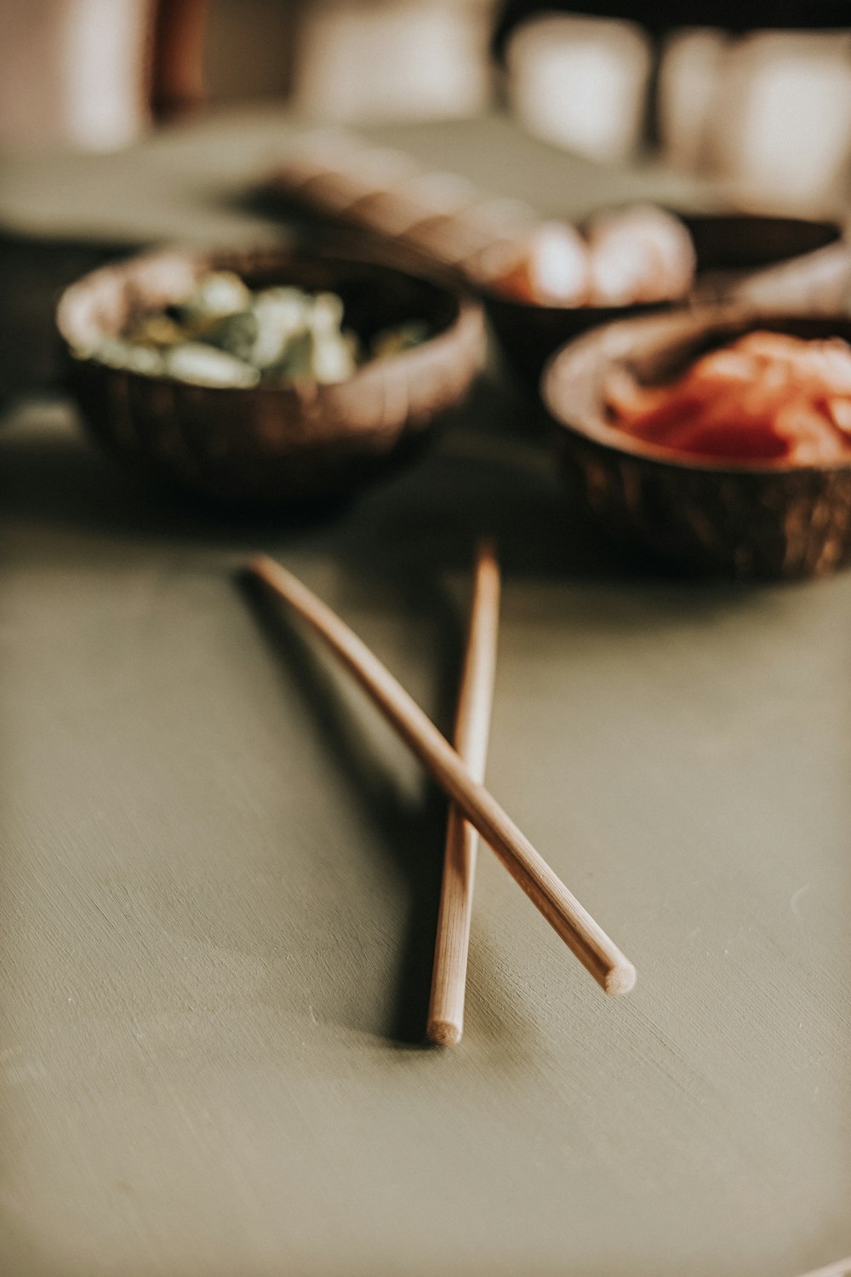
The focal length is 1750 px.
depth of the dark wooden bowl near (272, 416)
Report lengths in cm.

~56.3 cm

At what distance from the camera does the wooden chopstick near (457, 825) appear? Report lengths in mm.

~457 mm

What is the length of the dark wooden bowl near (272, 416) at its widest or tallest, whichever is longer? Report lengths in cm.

~13.4 cm

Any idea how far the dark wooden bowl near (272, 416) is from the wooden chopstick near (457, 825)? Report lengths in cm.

~17.0 cm

